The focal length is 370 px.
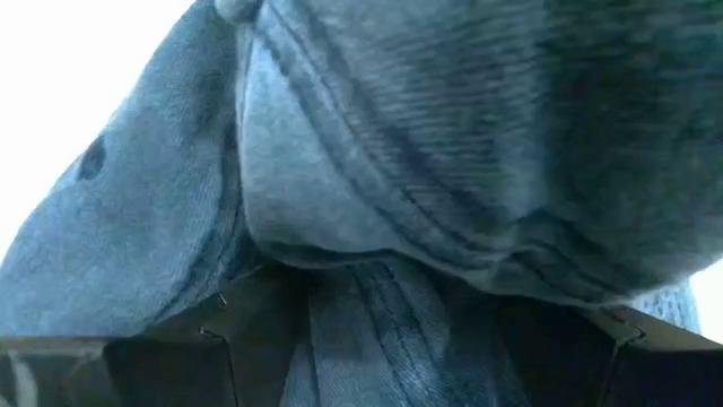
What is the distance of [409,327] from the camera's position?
0.299 ft

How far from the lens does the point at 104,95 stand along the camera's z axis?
0.310 feet

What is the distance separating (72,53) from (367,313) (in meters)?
0.10

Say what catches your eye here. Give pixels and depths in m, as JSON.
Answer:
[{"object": "cloth", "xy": [379, 305], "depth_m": 0.092}]

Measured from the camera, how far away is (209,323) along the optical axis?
62 mm

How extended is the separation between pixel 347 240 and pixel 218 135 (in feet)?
0.12

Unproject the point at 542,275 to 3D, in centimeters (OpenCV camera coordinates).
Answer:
(3.4, 1.3, 6.9)

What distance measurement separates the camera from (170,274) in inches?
3.22

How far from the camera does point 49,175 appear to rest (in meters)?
0.10

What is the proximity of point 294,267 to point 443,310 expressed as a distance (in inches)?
1.52

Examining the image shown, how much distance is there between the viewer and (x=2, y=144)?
9.7 cm

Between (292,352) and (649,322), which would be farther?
(292,352)

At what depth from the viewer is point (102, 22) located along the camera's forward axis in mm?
89

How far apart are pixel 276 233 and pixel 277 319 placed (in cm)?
1.9

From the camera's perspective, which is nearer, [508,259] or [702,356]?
[702,356]

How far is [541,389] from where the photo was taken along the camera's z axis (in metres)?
0.08

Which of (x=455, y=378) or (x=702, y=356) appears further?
(x=455, y=378)

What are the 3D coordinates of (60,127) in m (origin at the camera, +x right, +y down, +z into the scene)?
(-0.081, -0.021, 0.097)
